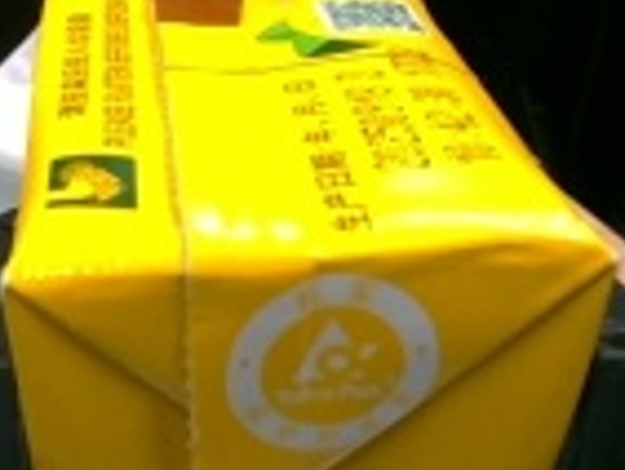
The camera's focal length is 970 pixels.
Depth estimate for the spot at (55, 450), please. 0.071 m
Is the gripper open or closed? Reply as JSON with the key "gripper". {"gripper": "unclear"}
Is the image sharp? No, it is blurry and low in resolution, with some glare on the shiny surface.
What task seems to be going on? The task isn't clear, but the camera is being held close to a yellow carton, perhaps to inspect it or pick it up.
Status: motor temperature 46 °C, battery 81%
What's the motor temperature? The motor temperature is 46 °C.
